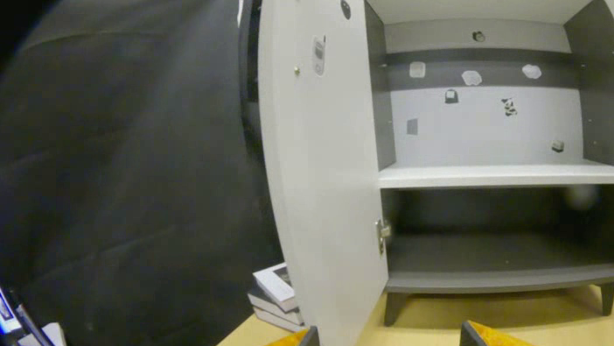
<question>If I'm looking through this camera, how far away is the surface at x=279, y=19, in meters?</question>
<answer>0.193 meters.</answer>
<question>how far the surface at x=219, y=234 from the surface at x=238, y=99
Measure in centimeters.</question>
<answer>The distance is about 56.2 centimeters.</answer>
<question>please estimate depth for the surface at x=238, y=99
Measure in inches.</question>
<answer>The depth is 40.9 inches.</answer>
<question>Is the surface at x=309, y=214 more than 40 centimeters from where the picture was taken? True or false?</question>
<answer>false</answer>
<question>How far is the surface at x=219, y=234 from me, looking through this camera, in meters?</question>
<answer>Depth: 0.957 meters.</answer>
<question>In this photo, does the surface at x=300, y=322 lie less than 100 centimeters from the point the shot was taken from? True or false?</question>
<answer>true</answer>
